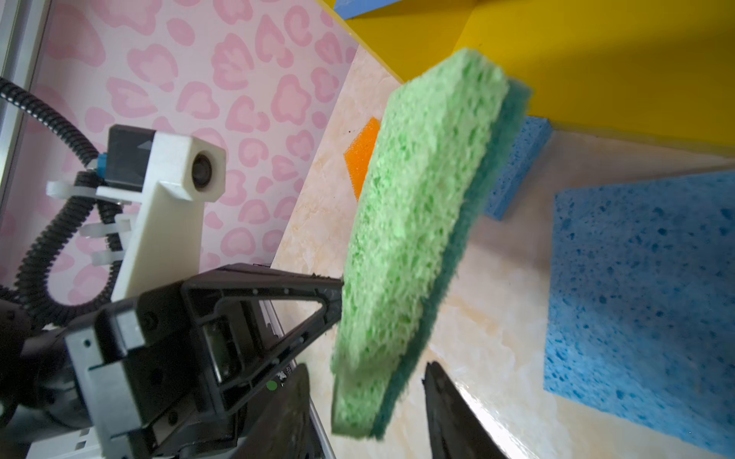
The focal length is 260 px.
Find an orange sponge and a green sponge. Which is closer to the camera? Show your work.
Orange sponge: at (358, 155), depth ≈ 35.8 cm
Green sponge: at (453, 120), depth ≈ 6.0 cm
Compare the depths: 6.0 < 35.8
Closer: green sponge
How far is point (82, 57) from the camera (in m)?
0.374
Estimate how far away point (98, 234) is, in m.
0.142
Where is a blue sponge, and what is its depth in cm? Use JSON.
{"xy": [641, 335], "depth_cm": 13.2}
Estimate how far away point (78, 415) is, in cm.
12.7
